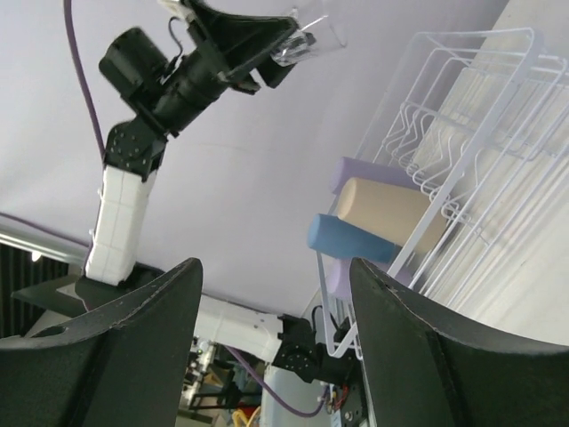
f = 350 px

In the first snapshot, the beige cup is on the right.
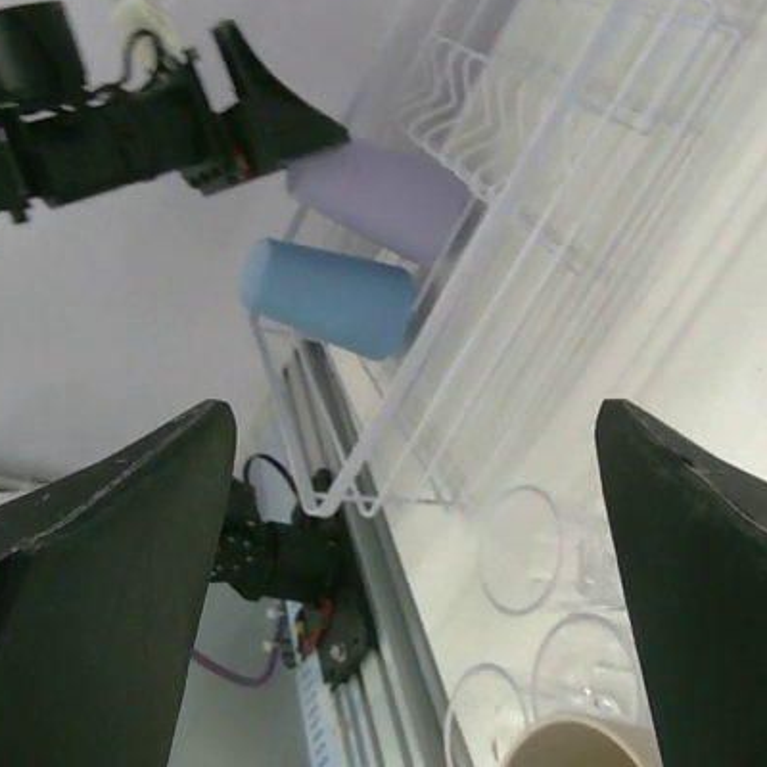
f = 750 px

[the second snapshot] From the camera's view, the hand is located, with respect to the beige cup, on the left.
